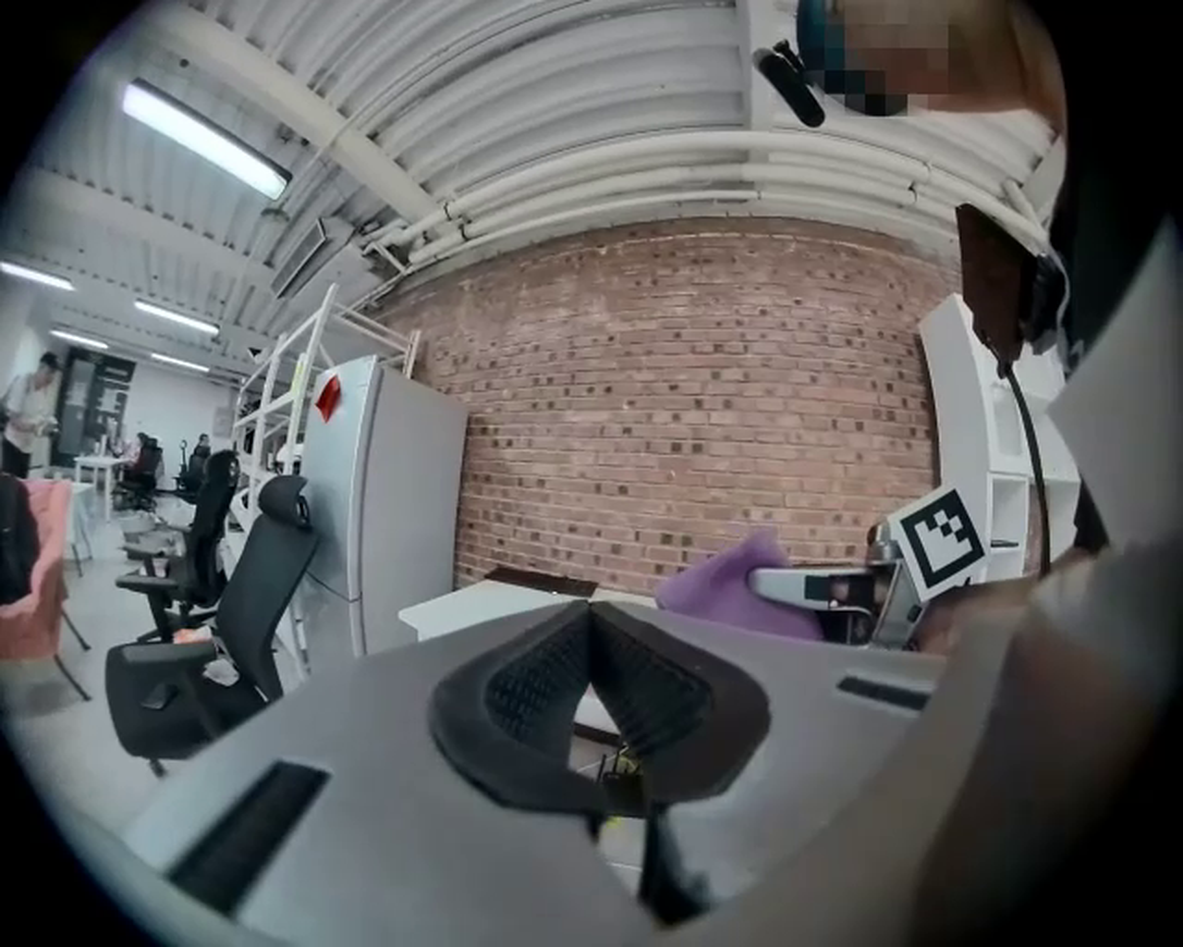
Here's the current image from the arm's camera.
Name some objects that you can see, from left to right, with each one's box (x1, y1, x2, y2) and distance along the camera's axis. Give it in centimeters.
silver refrigerator: [298, 357, 468, 673]; 85.6 cm
white desk: [399, 581, 656, 734]; 83.0 cm

